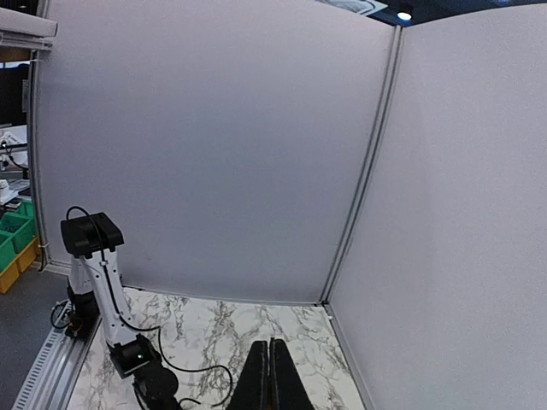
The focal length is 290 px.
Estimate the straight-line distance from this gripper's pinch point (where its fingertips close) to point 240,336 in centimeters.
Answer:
76.3

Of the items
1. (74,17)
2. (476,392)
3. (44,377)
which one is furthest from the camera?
(74,17)

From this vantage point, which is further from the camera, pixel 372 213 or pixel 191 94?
pixel 372 213

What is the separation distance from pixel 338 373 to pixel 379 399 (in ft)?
0.469

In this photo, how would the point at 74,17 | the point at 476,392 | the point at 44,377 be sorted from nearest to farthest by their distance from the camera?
the point at 476,392 → the point at 44,377 → the point at 74,17

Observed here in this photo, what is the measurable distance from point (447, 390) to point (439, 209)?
0.369 meters

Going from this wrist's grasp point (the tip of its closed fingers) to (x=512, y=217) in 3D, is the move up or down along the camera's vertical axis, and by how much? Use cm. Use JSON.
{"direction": "up", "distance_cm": 2.8}

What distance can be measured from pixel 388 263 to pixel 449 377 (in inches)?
13.45

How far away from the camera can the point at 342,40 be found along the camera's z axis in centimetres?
72.2

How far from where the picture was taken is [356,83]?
77.4 cm

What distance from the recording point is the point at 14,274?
0.695 metres

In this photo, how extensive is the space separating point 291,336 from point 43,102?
3.339 ft

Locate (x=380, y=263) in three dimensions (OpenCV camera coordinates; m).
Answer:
(0.306, 0.162, 0.738)

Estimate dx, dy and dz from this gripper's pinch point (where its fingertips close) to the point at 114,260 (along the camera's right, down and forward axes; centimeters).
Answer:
(-26.2, 4.8, 36.3)

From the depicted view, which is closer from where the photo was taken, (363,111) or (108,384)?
(108,384)

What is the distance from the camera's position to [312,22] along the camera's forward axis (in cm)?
69.4

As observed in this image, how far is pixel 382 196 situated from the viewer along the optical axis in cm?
78.2

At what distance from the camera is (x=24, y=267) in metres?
0.756

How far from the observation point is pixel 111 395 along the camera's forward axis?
1.640 feet

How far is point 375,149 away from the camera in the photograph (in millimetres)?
841

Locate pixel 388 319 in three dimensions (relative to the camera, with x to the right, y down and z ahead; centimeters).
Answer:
(30.3, 28.9, 65.2)

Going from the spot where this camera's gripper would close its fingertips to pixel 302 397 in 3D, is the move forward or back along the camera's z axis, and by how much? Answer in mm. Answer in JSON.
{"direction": "back", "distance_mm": 33}

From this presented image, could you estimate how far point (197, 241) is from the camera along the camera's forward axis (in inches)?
35.17

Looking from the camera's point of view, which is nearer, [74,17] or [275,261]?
[74,17]

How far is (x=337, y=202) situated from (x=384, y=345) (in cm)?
45.3

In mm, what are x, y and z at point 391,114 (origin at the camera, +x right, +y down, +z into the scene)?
(362, -256, 773)

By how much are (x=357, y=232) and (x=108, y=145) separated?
2.603ft
